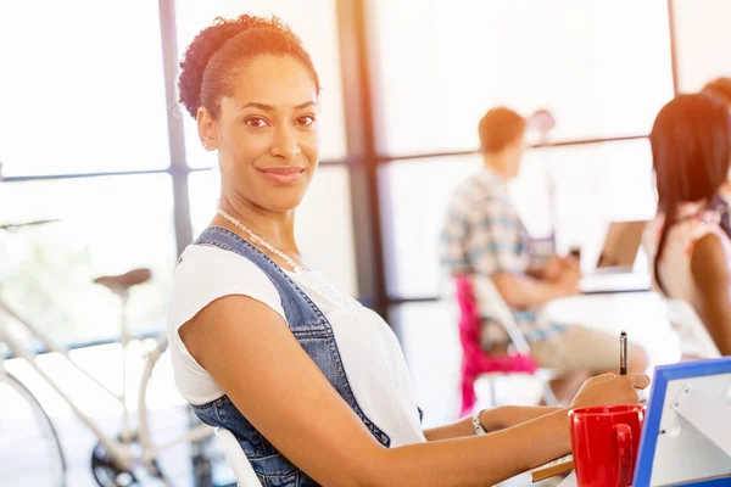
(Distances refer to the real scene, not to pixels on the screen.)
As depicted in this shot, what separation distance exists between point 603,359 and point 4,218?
2.24 metres

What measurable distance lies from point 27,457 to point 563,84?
105 inches

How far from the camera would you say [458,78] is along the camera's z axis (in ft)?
16.5

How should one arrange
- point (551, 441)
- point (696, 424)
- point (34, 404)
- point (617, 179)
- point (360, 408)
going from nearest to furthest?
point (696, 424) < point (551, 441) < point (360, 408) < point (34, 404) < point (617, 179)

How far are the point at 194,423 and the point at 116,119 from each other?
1.24 m

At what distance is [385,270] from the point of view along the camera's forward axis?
209 inches

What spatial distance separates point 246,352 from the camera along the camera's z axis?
1223 mm

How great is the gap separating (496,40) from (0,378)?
257cm

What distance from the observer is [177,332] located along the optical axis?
1324mm

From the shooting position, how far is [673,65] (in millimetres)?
4457

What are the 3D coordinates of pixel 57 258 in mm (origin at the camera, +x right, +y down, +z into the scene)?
(-1164, 58, 4152)

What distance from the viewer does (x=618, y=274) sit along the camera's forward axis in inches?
169

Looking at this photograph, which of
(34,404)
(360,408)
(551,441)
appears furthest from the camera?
(34,404)

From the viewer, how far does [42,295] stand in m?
4.14

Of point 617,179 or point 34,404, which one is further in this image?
point 617,179

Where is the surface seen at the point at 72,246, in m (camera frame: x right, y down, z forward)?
(-1.12, 0.01, 4.19)

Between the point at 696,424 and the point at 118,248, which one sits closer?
the point at 696,424

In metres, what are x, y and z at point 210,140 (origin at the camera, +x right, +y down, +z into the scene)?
(-0.22, -0.14, 1.52)

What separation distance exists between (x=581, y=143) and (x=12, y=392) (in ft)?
8.36

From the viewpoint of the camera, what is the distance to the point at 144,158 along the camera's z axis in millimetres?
4340

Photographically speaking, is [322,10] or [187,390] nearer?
[187,390]

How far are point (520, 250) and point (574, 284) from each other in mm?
474

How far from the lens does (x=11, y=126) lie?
406 cm
